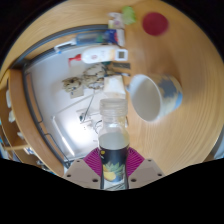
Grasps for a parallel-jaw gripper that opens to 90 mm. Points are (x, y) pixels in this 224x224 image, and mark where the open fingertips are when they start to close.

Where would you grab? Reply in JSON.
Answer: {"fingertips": [[122, 61], [124, 47]]}

